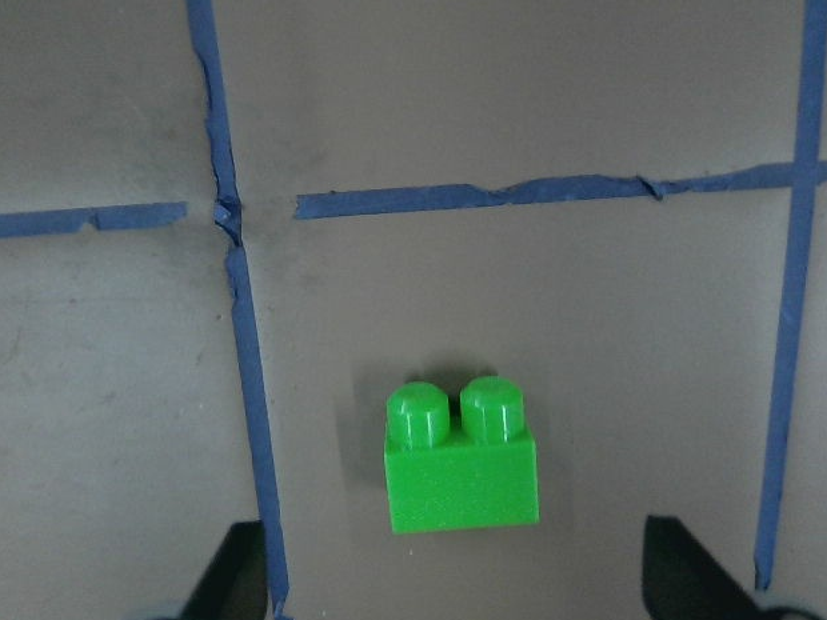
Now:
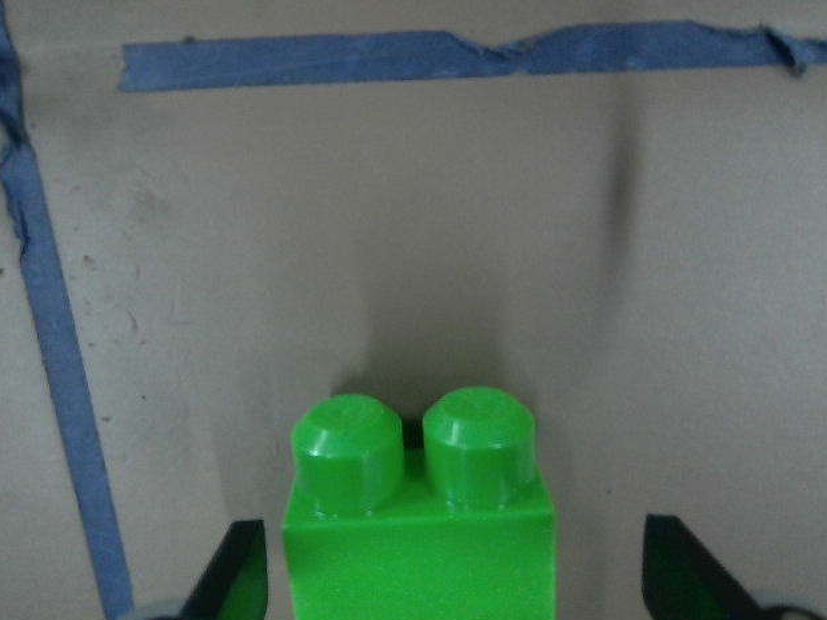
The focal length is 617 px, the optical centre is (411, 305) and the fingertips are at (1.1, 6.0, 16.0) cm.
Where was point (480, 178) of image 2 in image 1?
[489, 260]
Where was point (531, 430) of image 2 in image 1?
[521, 399]
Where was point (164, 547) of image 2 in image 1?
[301, 480]
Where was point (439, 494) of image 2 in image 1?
[470, 435]
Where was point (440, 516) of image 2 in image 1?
[471, 448]
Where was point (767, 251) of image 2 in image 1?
[653, 297]
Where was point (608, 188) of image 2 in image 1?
[560, 263]
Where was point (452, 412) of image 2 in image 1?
[476, 390]
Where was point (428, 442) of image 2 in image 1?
[463, 407]
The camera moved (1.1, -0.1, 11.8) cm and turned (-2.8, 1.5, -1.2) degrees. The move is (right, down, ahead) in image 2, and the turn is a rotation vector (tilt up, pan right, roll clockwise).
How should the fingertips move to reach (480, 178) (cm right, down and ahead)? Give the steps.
Same point in image 1: (489, 260)
Lens distortion: too large to triangulate
Depth ≈ 14.6 cm
Right of the camera = (x − centre x) × depth / focal length = (480 − 411) × 14.6 / 617 = 1.6 cm
Down from the camera = (y − centre y) × depth / focal length = (178 − 305) × 14.6 / 617 = -3.0 cm
From the fingertips = (right, down, depth) − fingertips = (1.6, -3.0, 14.6) − (1.1, 6.0, 16.0) = (0.5, -9.0, -1.4) cm
Would the fingertips close on that exact spot? no
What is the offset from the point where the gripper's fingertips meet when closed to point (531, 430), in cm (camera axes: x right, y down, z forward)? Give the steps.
Same point in image 1: (521, 399)
Lens distortion: small
With the camera's turn undone = (521, 399) rotated by (2.8, -1.5, 1.2) degrees = (502, 370)
Disparity in y = 370 − 430 = -60 px
Pixels from centre = 370 − 305 = 65 px
Depth = (focal length × move down − pixels from centre × move ahead) / disparity = (617 × (-0.1) − 65 × 11.8) / (-60) = (-61.7 − 767) / (-60) = -828.7 / (-60) = 13.8 cm
Right of the camera = (x − centre x) × depth / focal length = (531 − 411) × 13.8 / 617 = 2.7 cm
Down from the camera = (y − centre y) × depth / focal length = (430 − 305) × 13.8 / 617 = 2.8 cm
From the fingertips = (right, down, depth) − fingertips = (2.7, 2.8, 13.8) − (1.1, 6.0, 16.0) = (1.6, -3.2, -2.2) cm
Would the fingertips close on that exact spot? no
